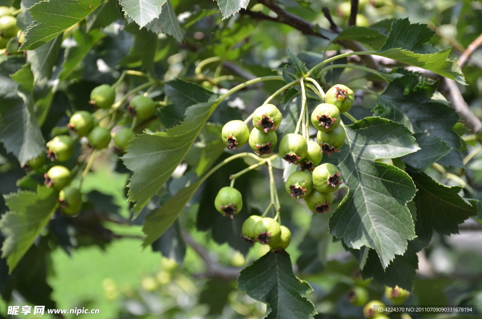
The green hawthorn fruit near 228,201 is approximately thirteen millimetres in width.
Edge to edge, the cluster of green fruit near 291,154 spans fifty-three millimetres.
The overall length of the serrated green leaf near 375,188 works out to sixty-three millimetres.
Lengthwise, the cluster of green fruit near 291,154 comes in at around seventy-five millimetres.
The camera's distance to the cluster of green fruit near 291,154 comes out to two hundred eight millimetres.
